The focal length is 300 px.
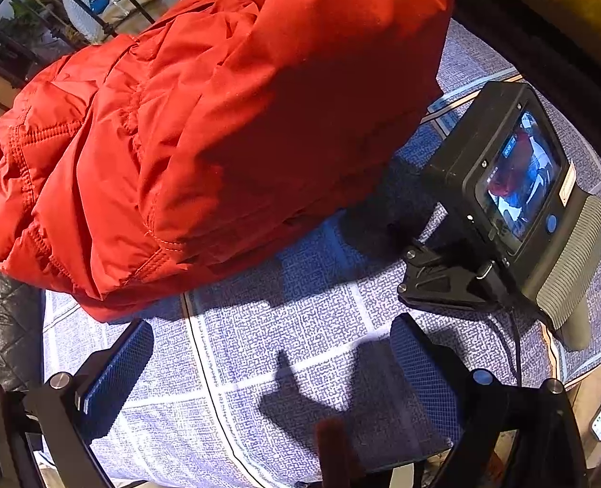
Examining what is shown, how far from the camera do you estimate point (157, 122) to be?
0.342ft

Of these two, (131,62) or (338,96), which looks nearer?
(338,96)

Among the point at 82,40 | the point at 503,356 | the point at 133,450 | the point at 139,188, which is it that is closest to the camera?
the point at 139,188

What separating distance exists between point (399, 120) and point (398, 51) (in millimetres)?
46

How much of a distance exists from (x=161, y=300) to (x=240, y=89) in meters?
0.268

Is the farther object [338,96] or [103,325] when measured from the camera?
[103,325]

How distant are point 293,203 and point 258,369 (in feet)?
0.518

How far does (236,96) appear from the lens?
2.72 inches

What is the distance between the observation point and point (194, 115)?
0.077 m

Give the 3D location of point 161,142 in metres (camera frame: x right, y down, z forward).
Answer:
(-0.053, -0.039, 0.099)

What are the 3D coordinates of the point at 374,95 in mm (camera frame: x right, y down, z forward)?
(26, -49, 88)

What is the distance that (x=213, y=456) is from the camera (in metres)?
0.216

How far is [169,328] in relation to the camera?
26.6 centimetres

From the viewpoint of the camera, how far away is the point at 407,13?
63 mm

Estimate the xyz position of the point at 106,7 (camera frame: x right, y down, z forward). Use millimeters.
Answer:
(-885, -1113, 812)

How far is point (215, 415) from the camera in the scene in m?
0.226

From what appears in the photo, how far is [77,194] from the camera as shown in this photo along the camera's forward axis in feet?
0.486

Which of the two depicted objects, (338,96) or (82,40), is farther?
(82,40)

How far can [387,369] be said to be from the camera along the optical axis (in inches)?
7.97

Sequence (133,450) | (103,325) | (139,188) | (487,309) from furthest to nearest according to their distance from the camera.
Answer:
(103,325) > (133,450) > (487,309) > (139,188)

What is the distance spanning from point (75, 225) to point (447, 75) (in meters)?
0.381

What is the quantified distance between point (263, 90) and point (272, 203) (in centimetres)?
6.1

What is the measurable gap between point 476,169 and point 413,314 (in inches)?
5.37
